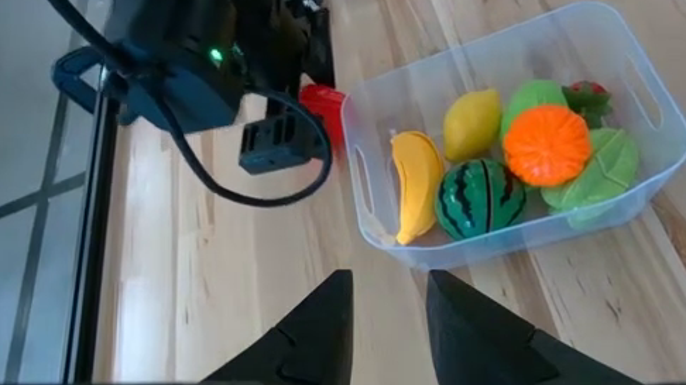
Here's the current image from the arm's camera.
[request] Depth of the surface at (161, 81) from the viewer? No need to be exact.
[reply] 24 centimetres
[request] How far does the surface at (448, 4) lie from the point of view of this shot? No need to be exact.
[reply] 47 centimetres
[request] In this picture, how far from the camera is the surface at (520, 65)? No need to be exact.
[reply] 40 centimetres
[request] How far from the camera would you say the surface at (333, 103) is? No need to be exact.
[reply] 39 centimetres
[request] What is the direct line distance between the surface at (58, 119) and the surface at (520, 65)? No need to be exact.
[reply] 251 centimetres
[request] Assess if the surface at (9, 316) is at a larger distance from the camera than the surface at (58, 119).
[reply] no
